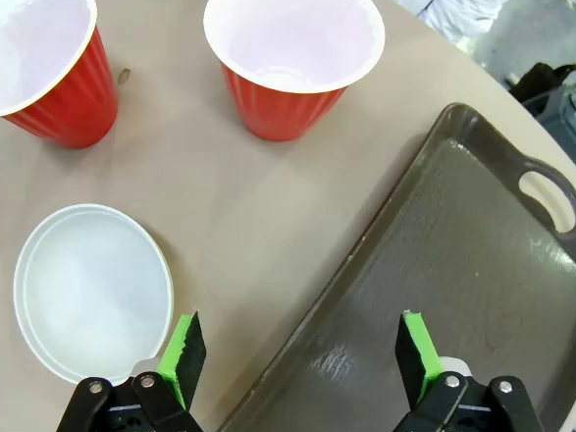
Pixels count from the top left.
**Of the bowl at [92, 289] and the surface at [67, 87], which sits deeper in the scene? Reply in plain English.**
Of the two, the bowl at [92, 289] and the surface at [67, 87], the farther is the bowl at [92, 289].

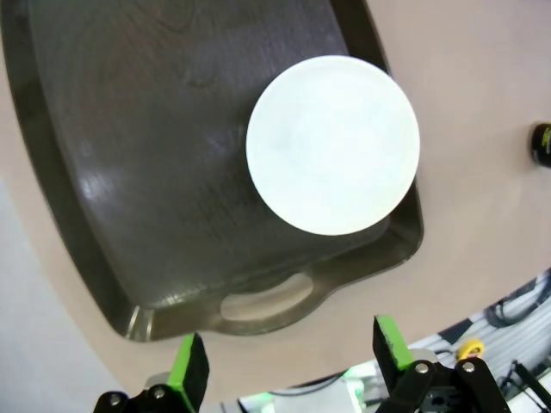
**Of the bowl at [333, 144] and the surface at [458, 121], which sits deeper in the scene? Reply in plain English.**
Of the two, the bowl at [333, 144] and the surface at [458, 121], the farther is the surface at [458, 121].

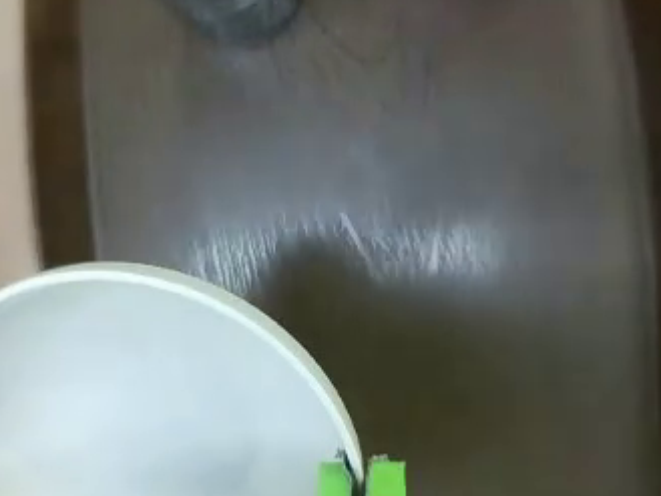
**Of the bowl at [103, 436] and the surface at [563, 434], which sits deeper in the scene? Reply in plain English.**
Of the two, the bowl at [103, 436] and the surface at [563, 434], the farther is the surface at [563, 434].

